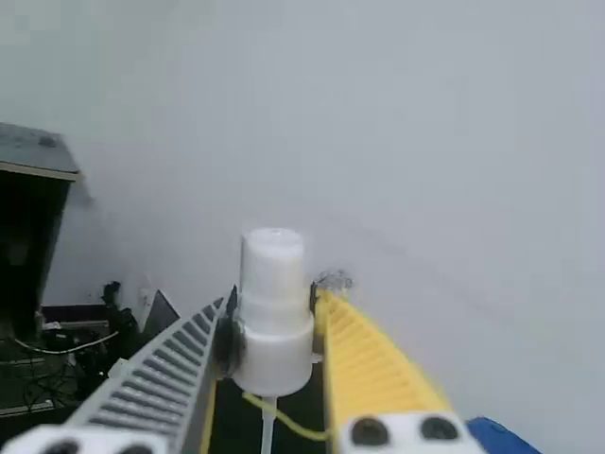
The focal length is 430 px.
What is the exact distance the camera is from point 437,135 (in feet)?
1.28

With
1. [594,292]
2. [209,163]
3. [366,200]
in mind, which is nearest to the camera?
[594,292]

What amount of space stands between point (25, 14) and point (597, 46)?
39.00 inches

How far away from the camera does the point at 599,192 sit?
12.19 inches

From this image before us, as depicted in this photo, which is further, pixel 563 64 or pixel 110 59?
pixel 110 59

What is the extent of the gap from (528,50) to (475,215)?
13.6 cm

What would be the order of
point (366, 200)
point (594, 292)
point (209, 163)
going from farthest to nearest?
point (209, 163) > point (366, 200) > point (594, 292)

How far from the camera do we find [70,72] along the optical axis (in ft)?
2.88

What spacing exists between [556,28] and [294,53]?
0.28m

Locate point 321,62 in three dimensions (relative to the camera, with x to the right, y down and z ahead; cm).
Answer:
(2.4, -18.4, 48.3)

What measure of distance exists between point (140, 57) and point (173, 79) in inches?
4.32

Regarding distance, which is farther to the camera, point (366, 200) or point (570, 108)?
point (366, 200)

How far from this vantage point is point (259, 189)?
555 millimetres

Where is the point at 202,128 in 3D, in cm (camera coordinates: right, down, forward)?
(-14.4, -14.4, 62.8)

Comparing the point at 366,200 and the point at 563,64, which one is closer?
the point at 563,64

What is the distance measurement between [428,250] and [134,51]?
0.62 m

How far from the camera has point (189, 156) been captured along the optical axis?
2.144 ft

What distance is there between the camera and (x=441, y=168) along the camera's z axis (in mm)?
389

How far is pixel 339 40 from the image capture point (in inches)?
18.30

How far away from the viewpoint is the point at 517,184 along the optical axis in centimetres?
34.5

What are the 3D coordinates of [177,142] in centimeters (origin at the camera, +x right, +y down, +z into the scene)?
(-19.4, -13.2, 67.2)

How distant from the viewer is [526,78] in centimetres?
34.0

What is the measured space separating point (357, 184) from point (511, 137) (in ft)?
0.51
